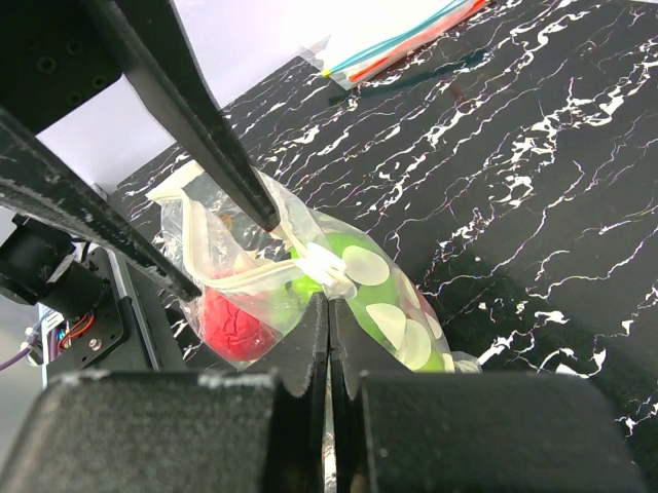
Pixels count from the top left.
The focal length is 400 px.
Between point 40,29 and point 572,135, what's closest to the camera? Point 40,29.
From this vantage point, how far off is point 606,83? About 442 mm.
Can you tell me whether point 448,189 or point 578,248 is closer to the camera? Point 578,248.
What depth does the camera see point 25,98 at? About 120 mm.
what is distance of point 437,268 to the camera About 382 mm.
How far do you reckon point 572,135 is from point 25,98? About 460 mm.
